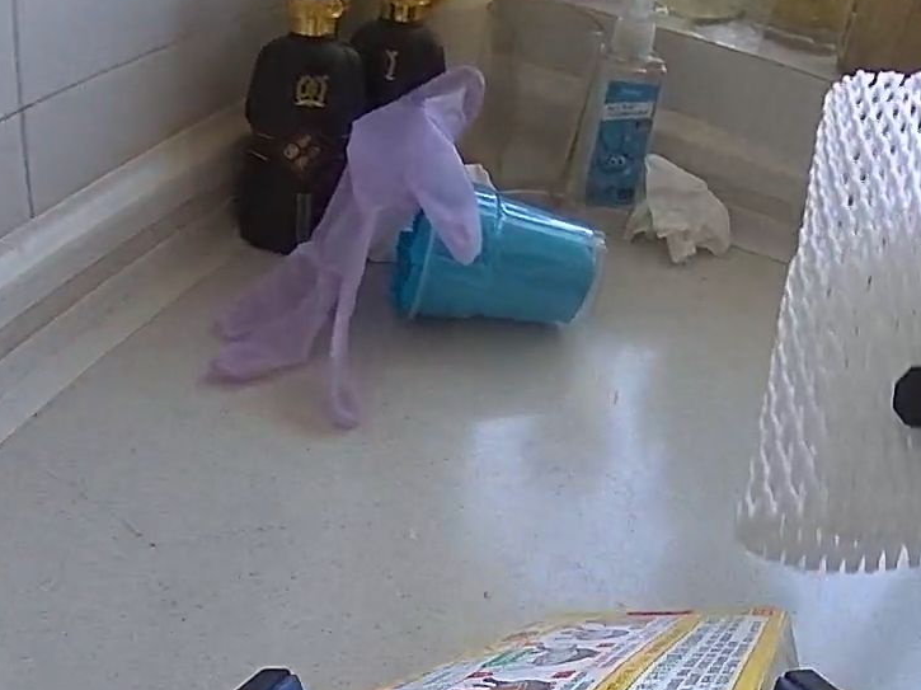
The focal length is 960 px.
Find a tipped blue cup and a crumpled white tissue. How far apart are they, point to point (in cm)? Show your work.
Tipped blue cup: at (506, 261), depth ≈ 34.5 cm
Crumpled white tissue: at (677, 209), depth ≈ 44.9 cm
Offset in the image plane ≈ 9.5 cm
Depth offset = 44.9 - 34.5 = 10.4 cm
Total distance = √(offset in the image plane² + depth offset²) = √(9.5² + 10.4²) = 14.1 cm
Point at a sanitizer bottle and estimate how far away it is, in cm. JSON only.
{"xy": [621, 115], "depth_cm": 44.1}
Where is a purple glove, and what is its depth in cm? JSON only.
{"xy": [356, 226], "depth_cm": 33.3}
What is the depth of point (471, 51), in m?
0.41
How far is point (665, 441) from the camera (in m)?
0.35
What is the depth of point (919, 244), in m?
0.24
